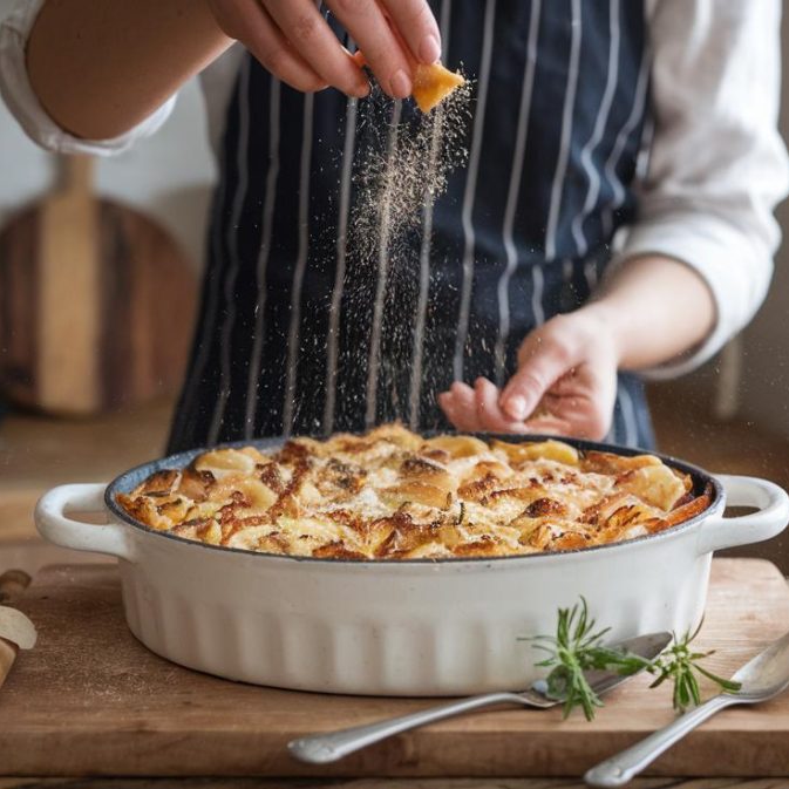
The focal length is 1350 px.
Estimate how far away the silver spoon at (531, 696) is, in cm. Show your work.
Edges: (290, 754), (674, 638)
Actual size across the view ≈ 23.5 cm
Apparent size = √((674 - 290)² + (754 - 638)²) = 401 px
Distance from the camera = focal length × actual size / apparent size = 1350 × 23.5 / 401 = 79.1 cm
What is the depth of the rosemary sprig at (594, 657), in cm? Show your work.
Edges: (543, 696), (739, 683)
Actual size across the view ≈ 11.9 cm
Apparent size = √((739 - 543)² + (696 - 683)²) = 196 px
Distance from the camera = focal length × actual size / apparent size = 1350 × 11.9 / 196 = 82.0 cm
